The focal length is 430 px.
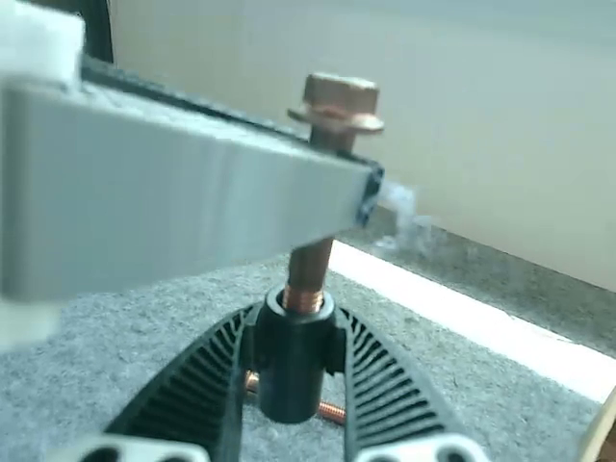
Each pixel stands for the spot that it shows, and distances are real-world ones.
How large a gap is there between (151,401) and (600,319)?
0.414 meters

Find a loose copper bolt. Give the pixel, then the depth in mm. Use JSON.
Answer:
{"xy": [332, 413], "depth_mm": 258}

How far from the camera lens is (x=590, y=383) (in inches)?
12.37

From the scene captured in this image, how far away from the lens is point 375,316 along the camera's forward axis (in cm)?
34.9

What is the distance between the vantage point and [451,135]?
465mm

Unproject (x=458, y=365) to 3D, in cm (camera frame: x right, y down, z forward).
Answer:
(10.0, 9.6, 31.3)

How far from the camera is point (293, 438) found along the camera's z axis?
247 mm

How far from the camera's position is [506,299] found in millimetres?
393

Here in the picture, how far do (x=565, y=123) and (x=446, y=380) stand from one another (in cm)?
27.1

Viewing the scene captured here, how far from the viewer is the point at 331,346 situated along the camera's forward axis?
0.380ft

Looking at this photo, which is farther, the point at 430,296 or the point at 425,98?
the point at 425,98

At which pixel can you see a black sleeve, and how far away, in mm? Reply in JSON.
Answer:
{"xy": [290, 361], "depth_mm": 114}

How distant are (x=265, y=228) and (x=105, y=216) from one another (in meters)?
0.028

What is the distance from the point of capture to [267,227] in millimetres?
70

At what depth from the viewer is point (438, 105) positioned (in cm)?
46.2

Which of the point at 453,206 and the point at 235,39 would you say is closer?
the point at 453,206

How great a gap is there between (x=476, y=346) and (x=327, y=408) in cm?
13.8

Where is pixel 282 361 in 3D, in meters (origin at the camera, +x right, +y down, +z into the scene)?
(-0.010, 0.034, 0.114)

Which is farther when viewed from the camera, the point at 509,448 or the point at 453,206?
the point at 453,206
